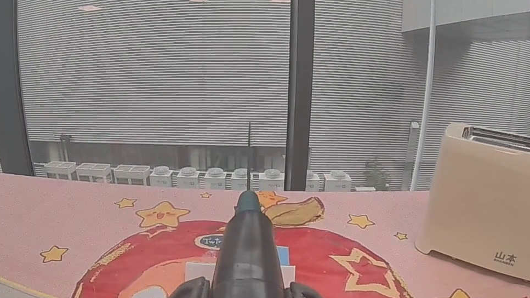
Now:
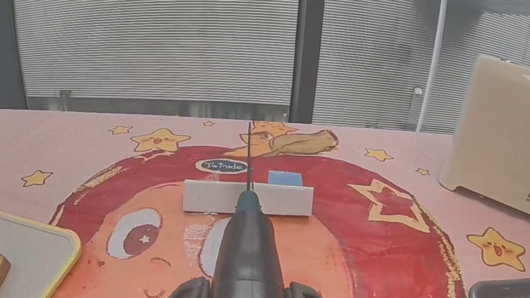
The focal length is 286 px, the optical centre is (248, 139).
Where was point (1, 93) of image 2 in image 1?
[4, 139]
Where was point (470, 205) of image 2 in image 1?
[442, 267]
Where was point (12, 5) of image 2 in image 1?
[16, 51]
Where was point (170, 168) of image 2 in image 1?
[173, 245]
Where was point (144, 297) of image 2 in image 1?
out of view
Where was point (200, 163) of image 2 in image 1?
[199, 239]
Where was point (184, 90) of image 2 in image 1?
[183, 135]
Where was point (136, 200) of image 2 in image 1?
[144, 278]
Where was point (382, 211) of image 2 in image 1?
[358, 280]
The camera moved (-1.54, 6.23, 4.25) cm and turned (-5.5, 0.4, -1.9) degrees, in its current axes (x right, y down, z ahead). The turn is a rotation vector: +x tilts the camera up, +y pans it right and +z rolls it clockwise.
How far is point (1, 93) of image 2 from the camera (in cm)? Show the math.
In image 1: (4, 139)
Lens distortion: too large to triangulate
Depth by eye ≈ 116.3 cm
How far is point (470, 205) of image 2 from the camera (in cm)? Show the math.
In image 1: (442, 267)
Lens distortion: too large to triangulate
Depth by eye ≈ 26.8 cm
